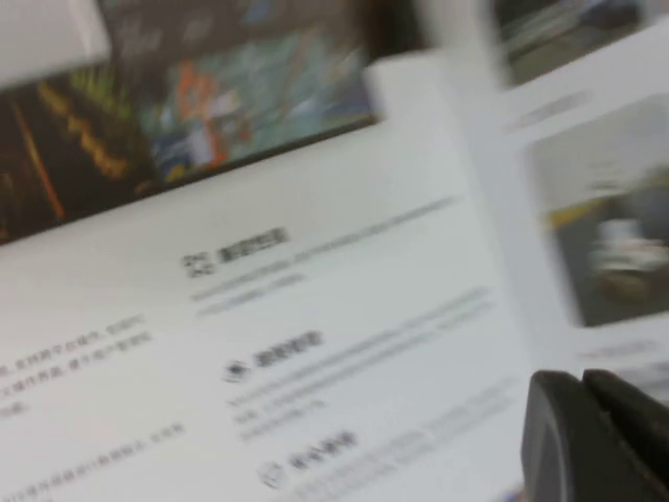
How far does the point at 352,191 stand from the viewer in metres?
0.18

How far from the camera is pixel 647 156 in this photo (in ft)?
0.69

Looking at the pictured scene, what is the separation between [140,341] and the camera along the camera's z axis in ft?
0.54

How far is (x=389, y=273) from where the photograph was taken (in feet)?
0.62

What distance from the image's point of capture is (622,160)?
20.9cm

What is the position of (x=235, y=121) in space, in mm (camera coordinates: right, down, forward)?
(-26, -37, 171)

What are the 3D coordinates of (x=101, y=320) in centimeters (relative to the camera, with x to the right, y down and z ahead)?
(-5.8, 1.5, 16.1)

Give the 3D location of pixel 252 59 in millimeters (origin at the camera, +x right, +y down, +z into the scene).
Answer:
(-21, -55, 173)

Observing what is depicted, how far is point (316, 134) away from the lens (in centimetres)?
17.9

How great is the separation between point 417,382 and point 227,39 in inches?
4.40

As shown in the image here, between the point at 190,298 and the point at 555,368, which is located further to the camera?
the point at 555,368

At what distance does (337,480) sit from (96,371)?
2.82 inches

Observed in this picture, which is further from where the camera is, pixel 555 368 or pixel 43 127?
pixel 555 368

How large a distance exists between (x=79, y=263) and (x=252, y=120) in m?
0.06

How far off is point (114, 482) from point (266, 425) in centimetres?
4.0

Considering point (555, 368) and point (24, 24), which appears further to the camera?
point (555, 368)

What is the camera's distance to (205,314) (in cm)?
16.8

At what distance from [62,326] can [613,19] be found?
0.19 m

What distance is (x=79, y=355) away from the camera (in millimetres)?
160

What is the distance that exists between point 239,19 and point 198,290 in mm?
74

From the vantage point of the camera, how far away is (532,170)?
0.682ft
